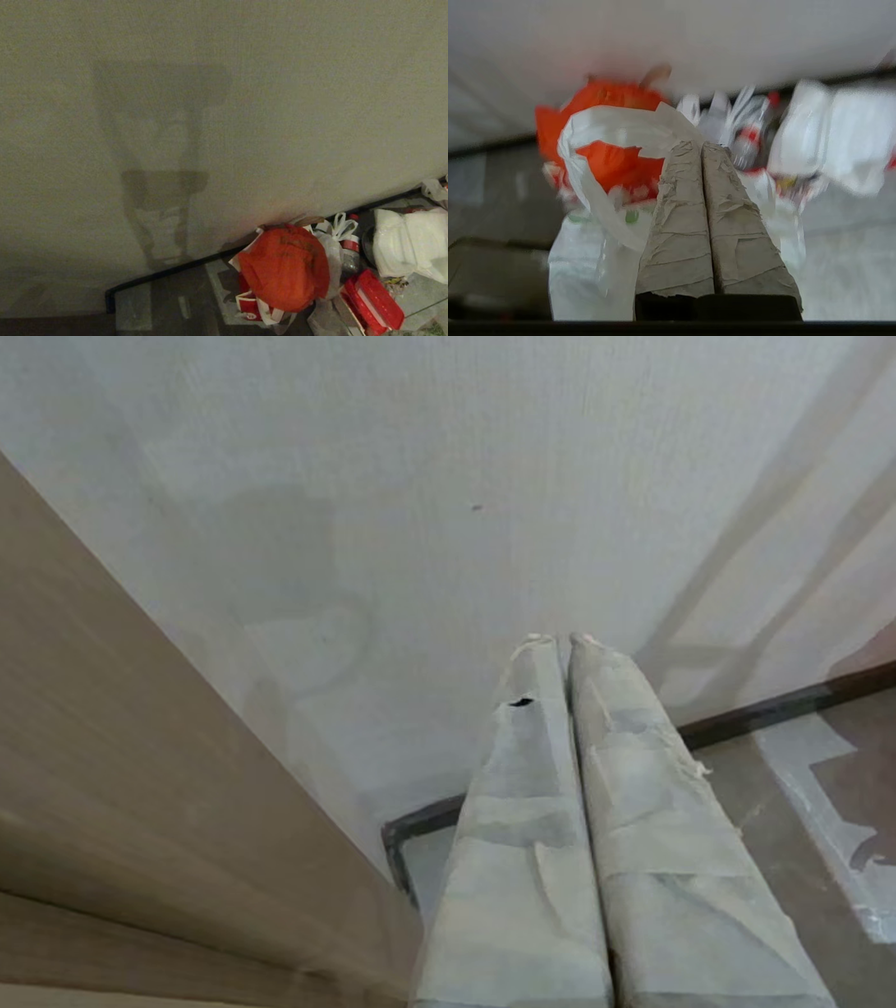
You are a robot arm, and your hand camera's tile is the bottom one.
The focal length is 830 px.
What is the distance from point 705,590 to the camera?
18.36 inches

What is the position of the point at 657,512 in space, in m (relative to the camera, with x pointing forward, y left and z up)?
(0.378, -0.096, 0.072)

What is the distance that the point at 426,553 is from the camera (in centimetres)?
35.6

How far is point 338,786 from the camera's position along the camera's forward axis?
56.8cm

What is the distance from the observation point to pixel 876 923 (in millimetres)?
665

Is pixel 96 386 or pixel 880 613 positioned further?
pixel 880 613

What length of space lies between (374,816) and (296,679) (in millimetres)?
263

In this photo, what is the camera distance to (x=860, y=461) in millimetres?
386

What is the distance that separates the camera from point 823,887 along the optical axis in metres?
0.680

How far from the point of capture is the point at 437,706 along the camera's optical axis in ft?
1.664

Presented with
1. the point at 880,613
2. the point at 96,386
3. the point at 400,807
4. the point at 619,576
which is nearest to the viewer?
the point at 96,386

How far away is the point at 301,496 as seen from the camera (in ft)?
0.986

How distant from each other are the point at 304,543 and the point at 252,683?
108mm

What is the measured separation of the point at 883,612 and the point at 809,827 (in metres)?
0.211

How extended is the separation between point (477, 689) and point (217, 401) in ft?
0.927

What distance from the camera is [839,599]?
1.772ft

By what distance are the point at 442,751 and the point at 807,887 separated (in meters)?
0.345

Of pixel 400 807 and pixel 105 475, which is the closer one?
pixel 105 475

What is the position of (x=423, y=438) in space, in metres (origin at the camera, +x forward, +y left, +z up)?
(0.291, 0.008, 0.080)

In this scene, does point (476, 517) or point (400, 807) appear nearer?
point (476, 517)

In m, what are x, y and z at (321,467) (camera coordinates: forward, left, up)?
(0.291, 0.043, 0.069)

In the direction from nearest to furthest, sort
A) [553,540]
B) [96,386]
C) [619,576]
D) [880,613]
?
1. [96,386]
2. [553,540]
3. [619,576]
4. [880,613]

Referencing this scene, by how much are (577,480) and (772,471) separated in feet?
0.336
